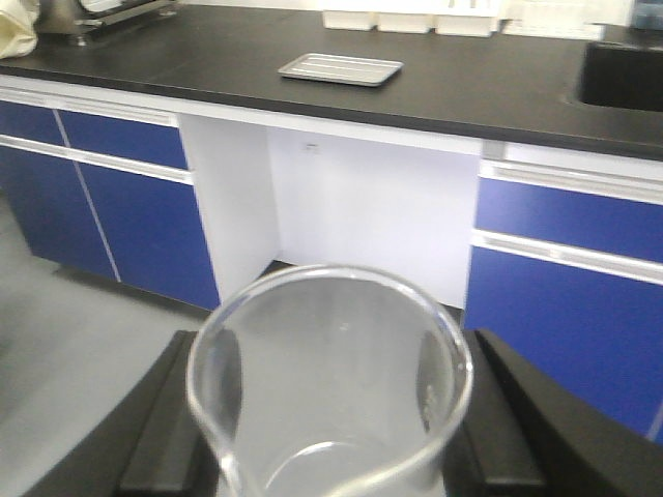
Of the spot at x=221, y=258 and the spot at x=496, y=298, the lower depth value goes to the spot at x=496, y=298.
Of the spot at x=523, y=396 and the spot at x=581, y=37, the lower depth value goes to the spot at x=523, y=396.
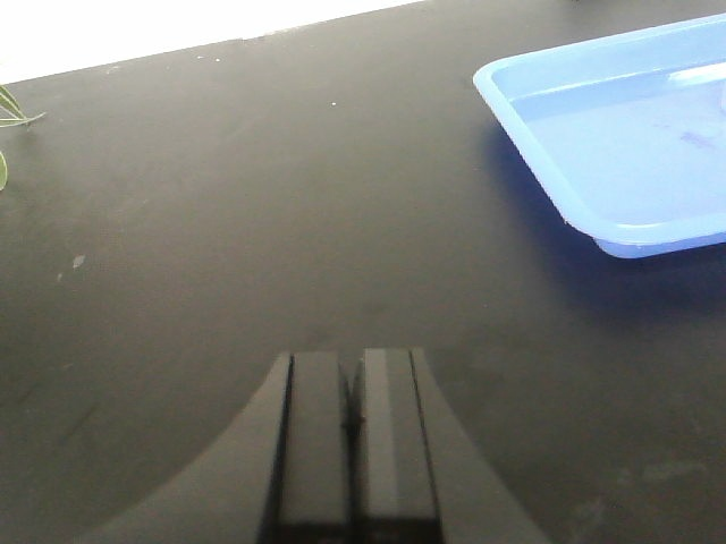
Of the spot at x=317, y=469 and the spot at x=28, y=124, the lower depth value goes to the spot at x=317, y=469.
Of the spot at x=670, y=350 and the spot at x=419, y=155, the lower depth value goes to the spot at x=670, y=350.
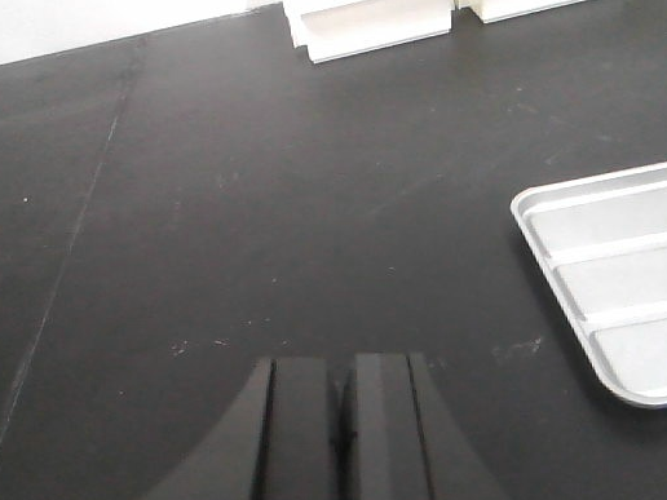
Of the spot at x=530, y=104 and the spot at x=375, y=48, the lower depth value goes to the spot at x=530, y=104.
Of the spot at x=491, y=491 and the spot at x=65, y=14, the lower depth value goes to the spot at x=491, y=491.
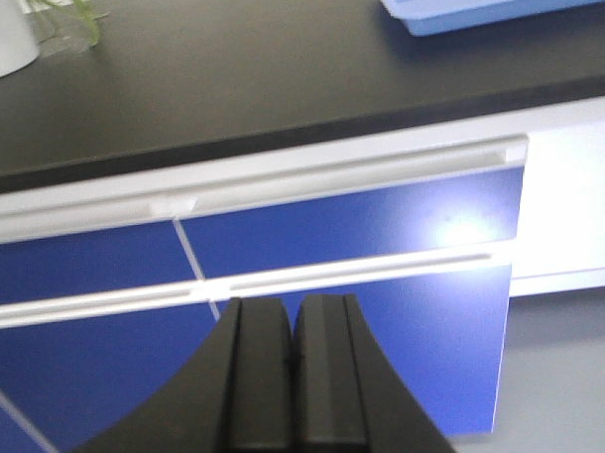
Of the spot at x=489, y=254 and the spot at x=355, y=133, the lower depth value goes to the spot at x=355, y=133.
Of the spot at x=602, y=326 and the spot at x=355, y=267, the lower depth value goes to the spot at x=355, y=267.
